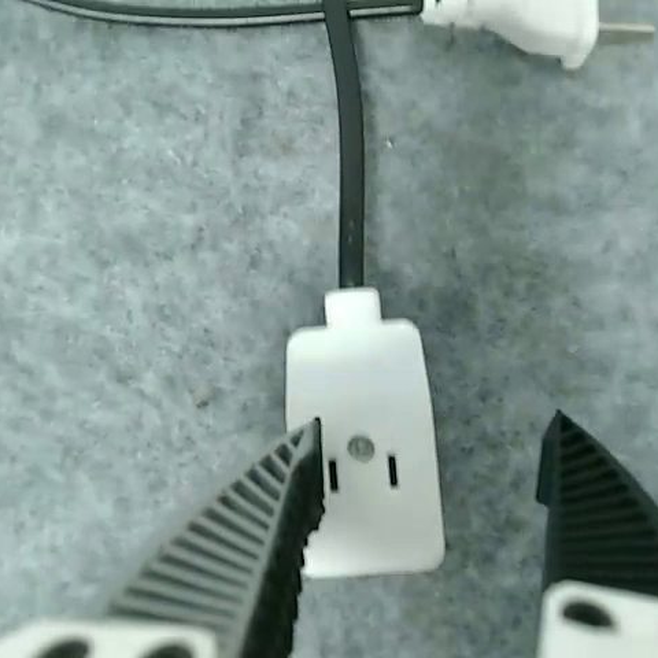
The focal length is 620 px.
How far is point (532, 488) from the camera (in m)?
0.154
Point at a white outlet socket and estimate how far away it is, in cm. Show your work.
Position in the image: (355, 369)
Opposite edges: (345, 291), (377, 573)
Apparent size = sqrt((377 - 345)**2 + (573 - 291)**2) = 284 px
Physical size ~ 6.1 cm
Depth = focal length * physical size / apparent size = 620 * 6.1 / 284 = 13.3 cm
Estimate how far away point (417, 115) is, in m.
0.158
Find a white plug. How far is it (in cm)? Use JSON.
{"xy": [553, 28], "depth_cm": 15.1}
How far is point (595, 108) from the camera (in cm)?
16.0
